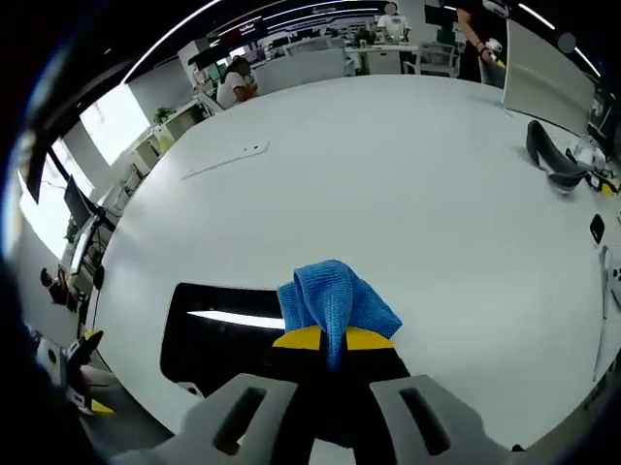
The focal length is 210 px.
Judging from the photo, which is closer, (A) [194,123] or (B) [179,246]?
(B) [179,246]

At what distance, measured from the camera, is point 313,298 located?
105 mm

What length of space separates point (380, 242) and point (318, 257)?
0.076 m

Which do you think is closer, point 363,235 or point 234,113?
point 363,235

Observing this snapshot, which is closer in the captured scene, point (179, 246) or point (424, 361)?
point (424, 361)

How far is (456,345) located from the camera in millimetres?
149

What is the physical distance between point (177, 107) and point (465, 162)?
17.466ft

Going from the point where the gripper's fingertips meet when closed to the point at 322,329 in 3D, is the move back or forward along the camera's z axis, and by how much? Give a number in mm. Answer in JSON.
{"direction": "back", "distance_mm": 31}

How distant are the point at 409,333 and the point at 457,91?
0.817m

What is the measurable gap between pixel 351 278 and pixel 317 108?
1.914 feet

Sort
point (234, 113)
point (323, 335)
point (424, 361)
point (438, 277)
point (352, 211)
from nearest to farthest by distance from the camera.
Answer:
point (323, 335), point (424, 361), point (438, 277), point (352, 211), point (234, 113)

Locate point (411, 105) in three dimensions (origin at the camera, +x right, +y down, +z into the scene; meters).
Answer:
(0.250, -0.361, 0.435)

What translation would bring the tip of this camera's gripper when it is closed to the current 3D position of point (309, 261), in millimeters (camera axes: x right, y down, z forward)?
(-25, -26, 114)

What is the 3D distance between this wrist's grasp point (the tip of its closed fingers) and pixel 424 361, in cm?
11.3

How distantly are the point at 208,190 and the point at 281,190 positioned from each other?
0.204 metres

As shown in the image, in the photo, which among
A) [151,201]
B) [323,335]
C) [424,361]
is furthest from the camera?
[151,201]

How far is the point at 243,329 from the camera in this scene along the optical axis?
0.668ft

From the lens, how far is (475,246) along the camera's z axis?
0.651 feet

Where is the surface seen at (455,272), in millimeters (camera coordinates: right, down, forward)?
(151, 41, 190)

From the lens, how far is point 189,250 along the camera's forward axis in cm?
30.8

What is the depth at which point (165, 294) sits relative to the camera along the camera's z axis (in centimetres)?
26.7

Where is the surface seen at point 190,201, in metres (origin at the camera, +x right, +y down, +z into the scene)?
(-0.305, -0.082, 0.402)

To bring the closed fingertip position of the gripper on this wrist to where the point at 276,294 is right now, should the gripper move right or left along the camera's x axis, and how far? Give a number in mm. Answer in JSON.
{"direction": "left", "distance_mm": 62}

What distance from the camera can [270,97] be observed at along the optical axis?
0.762 meters

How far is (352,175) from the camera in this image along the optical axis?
31.1cm

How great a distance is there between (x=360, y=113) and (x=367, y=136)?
0.130m

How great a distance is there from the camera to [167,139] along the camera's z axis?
265.7 centimetres
